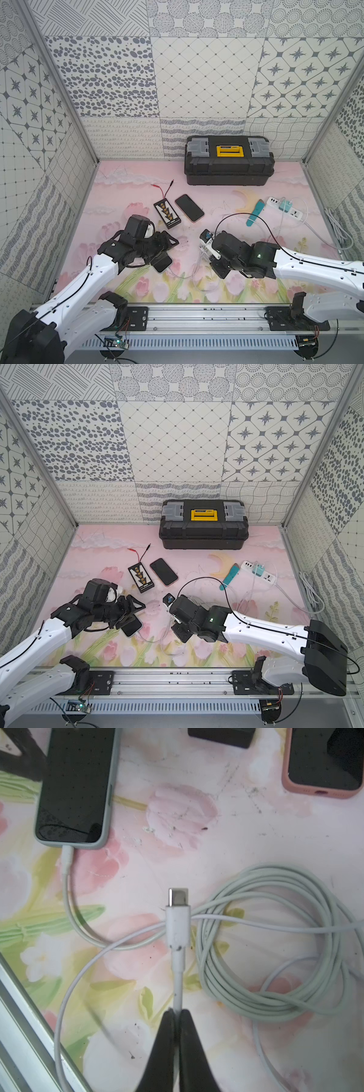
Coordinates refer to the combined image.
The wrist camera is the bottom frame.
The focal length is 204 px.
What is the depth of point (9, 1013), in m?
0.196
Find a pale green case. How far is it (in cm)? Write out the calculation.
Pixel: (76, 785)
Edge pixels: (42, 781), (113, 791)
Size in the image = sqrt((113 - 42)^2 + (791 - 781)^2) = 72 px
Real size ≈ 7.6 cm
Distance = focal length * real size / size in the image = 204 * 7.6 / 72 = 21.5 cm
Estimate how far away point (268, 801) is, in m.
0.209
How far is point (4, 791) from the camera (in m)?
0.226
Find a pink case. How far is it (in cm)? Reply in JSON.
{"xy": [321, 789], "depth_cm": 19.9}
